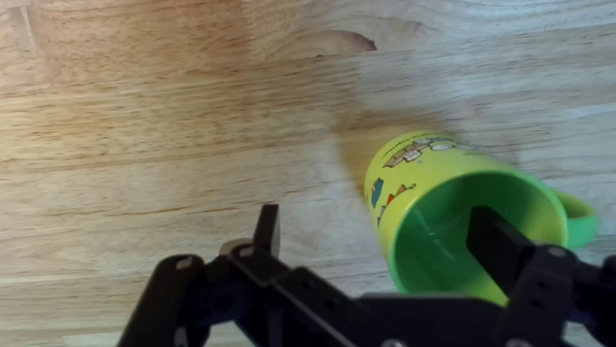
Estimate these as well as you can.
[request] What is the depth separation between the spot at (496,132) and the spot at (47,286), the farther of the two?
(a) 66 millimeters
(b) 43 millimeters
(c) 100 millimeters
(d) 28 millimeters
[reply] b
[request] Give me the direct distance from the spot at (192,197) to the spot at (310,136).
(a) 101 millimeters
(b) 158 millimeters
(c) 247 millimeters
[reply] a
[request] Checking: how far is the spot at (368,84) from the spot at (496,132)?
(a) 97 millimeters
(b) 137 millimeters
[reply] a
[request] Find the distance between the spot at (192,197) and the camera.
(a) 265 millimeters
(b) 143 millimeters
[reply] a
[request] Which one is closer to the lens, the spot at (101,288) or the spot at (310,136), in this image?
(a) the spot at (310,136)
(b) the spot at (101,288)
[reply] a
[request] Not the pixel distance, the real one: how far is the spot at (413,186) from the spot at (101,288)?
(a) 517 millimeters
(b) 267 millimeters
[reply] b
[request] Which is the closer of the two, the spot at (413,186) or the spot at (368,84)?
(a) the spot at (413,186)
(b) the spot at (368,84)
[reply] a
